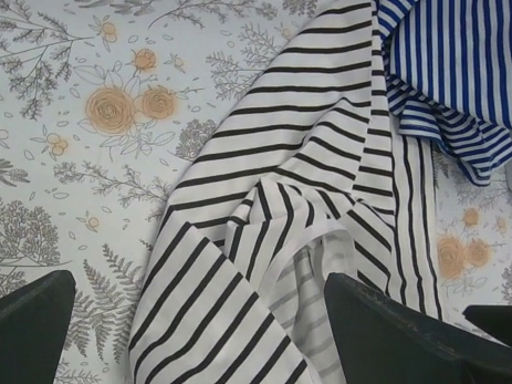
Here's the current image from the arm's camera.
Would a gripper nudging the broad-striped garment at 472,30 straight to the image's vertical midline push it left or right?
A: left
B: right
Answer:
A
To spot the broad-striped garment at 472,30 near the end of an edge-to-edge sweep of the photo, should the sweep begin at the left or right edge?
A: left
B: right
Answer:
A
